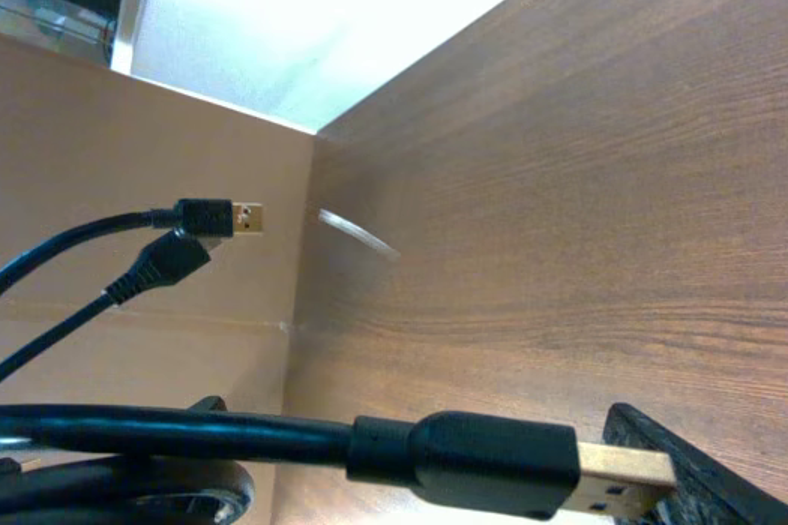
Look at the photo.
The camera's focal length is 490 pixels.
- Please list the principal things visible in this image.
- Black cables, USB connectors, wood-grain surface, brown panel
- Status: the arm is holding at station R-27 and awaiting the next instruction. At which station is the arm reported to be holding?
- The arm is reported to be holding at station R-27.
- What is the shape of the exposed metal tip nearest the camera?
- Rectangular
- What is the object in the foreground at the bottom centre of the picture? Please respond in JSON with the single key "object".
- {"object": "black USB cable connector"}
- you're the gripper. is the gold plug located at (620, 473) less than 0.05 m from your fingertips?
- Yes.
